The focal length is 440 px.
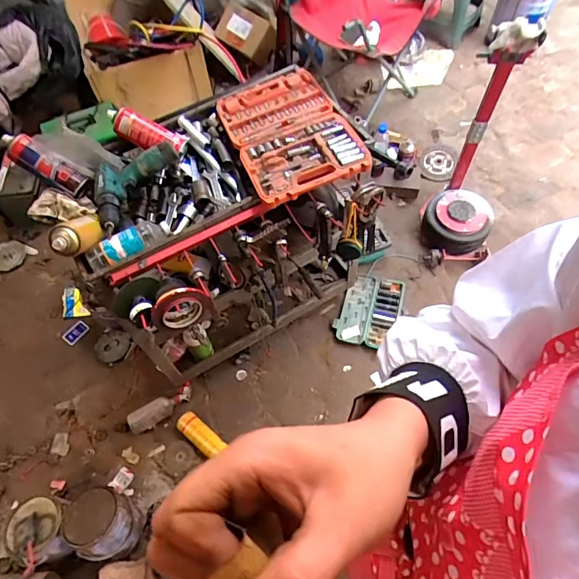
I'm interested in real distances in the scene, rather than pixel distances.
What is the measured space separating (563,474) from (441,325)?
0.148 meters

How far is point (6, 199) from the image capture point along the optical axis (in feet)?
5.466

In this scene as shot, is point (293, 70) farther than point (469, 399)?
Yes

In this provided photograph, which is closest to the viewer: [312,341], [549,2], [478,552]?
[478,552]

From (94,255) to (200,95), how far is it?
3.932 ft

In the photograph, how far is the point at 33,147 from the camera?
914 millimetres

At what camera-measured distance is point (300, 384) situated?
1.496m

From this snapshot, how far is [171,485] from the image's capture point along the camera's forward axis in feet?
4.410

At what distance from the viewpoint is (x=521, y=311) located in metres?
0.286

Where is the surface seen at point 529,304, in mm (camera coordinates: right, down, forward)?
(154, 9, 285)

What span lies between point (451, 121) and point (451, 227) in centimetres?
67.3

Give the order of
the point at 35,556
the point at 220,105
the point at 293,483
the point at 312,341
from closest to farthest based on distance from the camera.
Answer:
the point at 293,483 < the point at 220,105 < the point at 35,556 < the point at 312,341

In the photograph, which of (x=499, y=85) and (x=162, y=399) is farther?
(x=162, y=399)

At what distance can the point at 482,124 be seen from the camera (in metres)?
1.407

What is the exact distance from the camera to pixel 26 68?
165.9 centimetres

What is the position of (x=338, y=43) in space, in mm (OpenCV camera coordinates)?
(181, -911, 1640)

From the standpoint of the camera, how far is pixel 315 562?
161 millimetres

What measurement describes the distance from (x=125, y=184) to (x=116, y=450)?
89.6 cm

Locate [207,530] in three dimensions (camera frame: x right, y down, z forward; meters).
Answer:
(-0.032, 0.094, 0.173)

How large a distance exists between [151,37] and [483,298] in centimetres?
173.7

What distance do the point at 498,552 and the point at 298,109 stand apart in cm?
93.7

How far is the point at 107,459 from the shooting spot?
1391 mm
